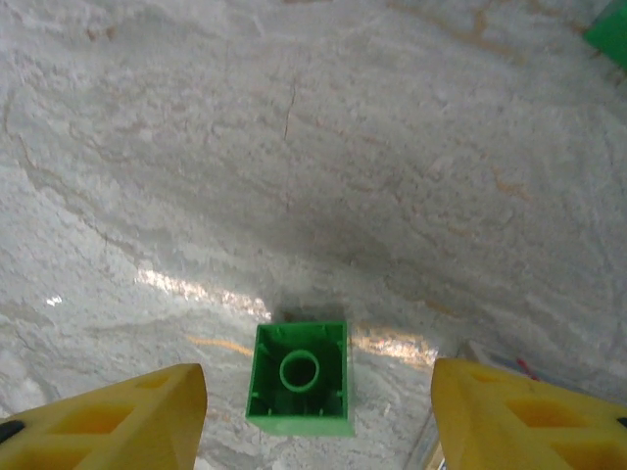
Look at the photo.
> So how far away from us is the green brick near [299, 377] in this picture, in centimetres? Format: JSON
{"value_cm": 13.5}
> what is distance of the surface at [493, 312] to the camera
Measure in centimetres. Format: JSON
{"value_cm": 13.2}
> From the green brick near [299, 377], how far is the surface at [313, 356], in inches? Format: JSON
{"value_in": 0.6}
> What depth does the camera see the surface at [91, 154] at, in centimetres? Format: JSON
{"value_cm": 14.6}
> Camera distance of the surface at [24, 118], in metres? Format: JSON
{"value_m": 0.149}
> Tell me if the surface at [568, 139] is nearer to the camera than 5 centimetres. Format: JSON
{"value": false}
